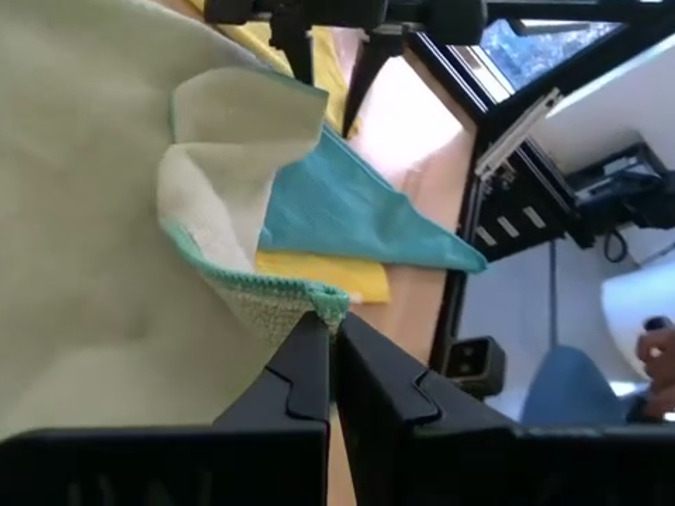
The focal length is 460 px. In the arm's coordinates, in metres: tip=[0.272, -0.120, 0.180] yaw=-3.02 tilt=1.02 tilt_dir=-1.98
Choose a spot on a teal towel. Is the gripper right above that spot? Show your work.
Teal towel: at (341, 215)
Spot straight below the gripper: (87, 415)
Offset right in the picture ≈ 0.173 m
Offset up in the picture ≈ 0.178 m
Picture right, in the arm's axes = (cos(yaw), sin(yaw)) = (cos(-3.02), sin(-3.02)) = (-0.993, -0.121)
Picture up, in the arm's axes = (-sin(yaw), cos(yaw)) = (0.121, -0.993)
Move = offset right · picture right + offset up · picture up = 0.173 · (-0.993, -0.121) + 0.178 · (0.121, -0.993) = (-0.150, -0.198) m
Target = tip + move = (0.272, -0.120) + (-0.150, -0.198) = (0.122, -0.318) m
Length of the move = √((-0.150)² + (-0.198)²) = 0.248 m
Lined up (within 0.02 m)? 0.248 ≥ 0.02, so no
